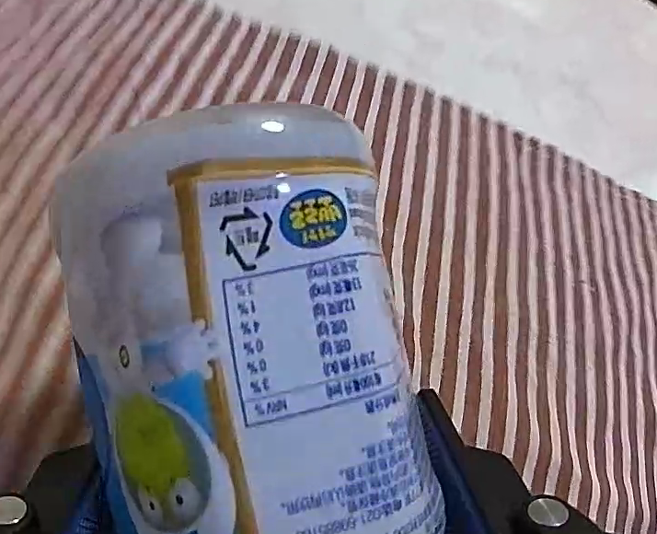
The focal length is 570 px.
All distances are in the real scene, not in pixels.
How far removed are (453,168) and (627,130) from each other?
150mm

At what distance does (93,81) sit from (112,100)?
0.045 feet

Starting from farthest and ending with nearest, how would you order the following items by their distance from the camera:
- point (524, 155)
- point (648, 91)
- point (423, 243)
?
point (648, 91)
point (524, 155)
point (423, 243)

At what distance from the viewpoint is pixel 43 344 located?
14.0 cm

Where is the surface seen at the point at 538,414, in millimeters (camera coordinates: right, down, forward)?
(71, 49, 176)

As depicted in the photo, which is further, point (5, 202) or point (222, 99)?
point (222, 99)

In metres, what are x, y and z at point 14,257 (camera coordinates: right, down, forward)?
(-0.093, -0.003, 0.149)

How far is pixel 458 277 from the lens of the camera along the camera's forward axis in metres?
0.20

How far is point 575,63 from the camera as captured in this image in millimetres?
316

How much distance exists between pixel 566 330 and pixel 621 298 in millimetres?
41

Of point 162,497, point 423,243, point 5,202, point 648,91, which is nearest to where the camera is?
point 162,497

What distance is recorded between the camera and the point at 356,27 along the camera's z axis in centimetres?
26.0

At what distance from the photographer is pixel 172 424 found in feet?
0.22

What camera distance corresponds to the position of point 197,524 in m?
0.06

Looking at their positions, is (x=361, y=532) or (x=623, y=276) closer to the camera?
(x=361, y=532)

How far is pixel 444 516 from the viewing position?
8.6cm

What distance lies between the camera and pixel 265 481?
6.4cm

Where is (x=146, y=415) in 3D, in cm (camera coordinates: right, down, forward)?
(-2.3, 1.9, 6.8)

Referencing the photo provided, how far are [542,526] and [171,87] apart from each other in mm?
190

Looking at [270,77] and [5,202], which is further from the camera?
[270,77]

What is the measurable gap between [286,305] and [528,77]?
0.27 m

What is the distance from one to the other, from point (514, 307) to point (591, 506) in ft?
0.25

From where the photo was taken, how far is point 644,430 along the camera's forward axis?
18.7cm
